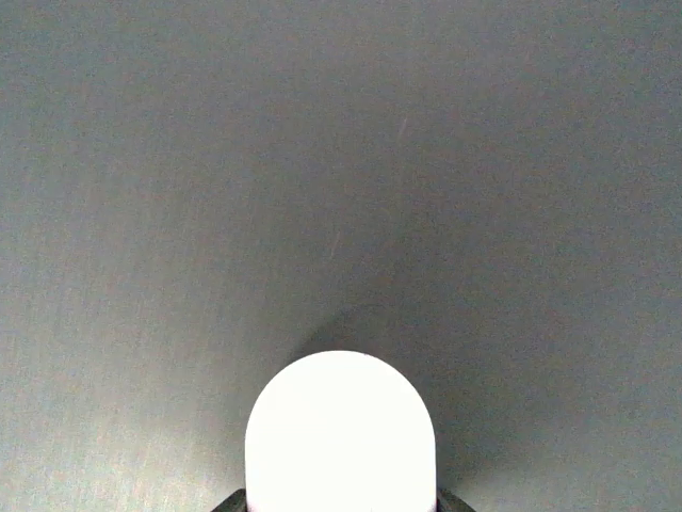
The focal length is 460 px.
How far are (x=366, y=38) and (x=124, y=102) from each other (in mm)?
59

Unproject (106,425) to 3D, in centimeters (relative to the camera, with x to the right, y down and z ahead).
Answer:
(-5.7, 4.1, 10.9)

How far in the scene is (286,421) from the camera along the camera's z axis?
0.093 m

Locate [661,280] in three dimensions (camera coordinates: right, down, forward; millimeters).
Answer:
(77, 6, 112)

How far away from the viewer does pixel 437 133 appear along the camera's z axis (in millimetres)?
110

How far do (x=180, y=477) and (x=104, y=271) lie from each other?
5.3 cm

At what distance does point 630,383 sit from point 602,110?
66mm

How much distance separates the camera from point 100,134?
0.354 feet

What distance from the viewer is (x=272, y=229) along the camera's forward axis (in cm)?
10.9

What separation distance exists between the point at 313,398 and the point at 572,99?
0.301 feet

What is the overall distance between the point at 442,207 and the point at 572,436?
64 millimetres

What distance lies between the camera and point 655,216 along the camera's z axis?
112 mm

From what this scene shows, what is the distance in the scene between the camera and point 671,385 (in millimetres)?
113

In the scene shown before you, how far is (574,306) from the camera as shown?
0.367 ft

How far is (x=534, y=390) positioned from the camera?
11.2 cm

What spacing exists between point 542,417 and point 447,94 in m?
0.081

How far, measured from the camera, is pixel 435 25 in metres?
0.110

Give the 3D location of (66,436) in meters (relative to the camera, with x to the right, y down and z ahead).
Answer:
(-0.066, 0.044, 0.109)
